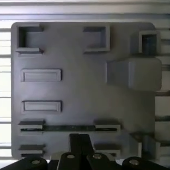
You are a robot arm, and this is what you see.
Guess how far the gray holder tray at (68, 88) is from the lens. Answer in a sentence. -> The z-distance from the camera to the gray holder tray at (68, 88) is 12.6 inches.
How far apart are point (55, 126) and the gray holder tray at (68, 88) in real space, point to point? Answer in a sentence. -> Taking depth into account, point (55, 126) and the gray holder tray at (68, 88) are 2.4 inches apart.
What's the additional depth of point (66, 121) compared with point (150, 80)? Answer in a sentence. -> Measured from the camera, point (66, 121) sits behind point (150, 80) by 5.2 inches.
